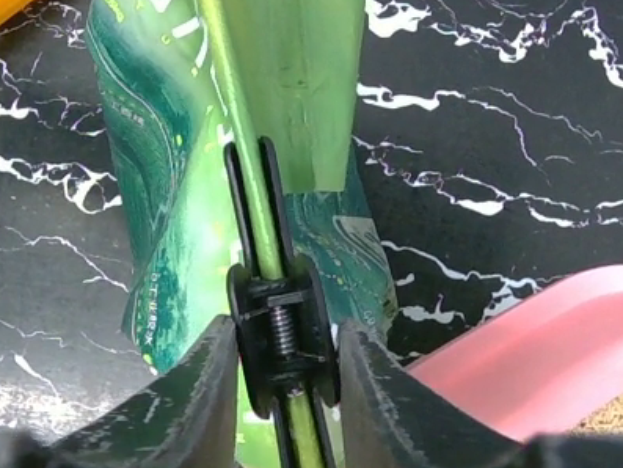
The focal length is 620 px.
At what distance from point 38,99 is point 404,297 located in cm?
24.9

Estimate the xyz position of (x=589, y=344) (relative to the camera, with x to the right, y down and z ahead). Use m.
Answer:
(0.102, 0.041, 0.225)

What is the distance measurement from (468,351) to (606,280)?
70 mm

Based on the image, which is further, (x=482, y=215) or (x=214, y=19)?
(x=482, y=215)

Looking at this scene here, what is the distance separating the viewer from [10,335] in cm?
34.1

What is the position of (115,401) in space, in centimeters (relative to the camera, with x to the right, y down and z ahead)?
(-10.9, 9.3, 33.5)

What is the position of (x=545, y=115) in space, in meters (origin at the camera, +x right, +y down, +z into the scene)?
(0.142, -0.072, 0.379)

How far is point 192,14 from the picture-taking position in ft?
0.66

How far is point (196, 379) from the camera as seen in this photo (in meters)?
0.10

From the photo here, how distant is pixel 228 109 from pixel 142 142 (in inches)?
4.97

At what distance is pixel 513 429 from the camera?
203 mm

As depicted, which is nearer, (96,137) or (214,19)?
(214,19)

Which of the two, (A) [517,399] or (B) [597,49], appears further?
(B) [597,49]

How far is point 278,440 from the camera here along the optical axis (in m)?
0.15

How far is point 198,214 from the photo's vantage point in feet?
0.68

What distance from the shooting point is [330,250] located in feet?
0.78

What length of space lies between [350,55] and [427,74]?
175 millimetres

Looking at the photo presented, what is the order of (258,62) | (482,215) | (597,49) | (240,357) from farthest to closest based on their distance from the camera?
(597,49)
(482,215)
(258,62)
(240,357)

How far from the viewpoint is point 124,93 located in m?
0.24

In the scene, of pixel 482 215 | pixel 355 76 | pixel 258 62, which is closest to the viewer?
pixel 258 62

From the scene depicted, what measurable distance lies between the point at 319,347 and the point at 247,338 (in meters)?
0.02

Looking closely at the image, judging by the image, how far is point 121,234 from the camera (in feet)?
1.16

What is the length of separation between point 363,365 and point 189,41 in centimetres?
13.9
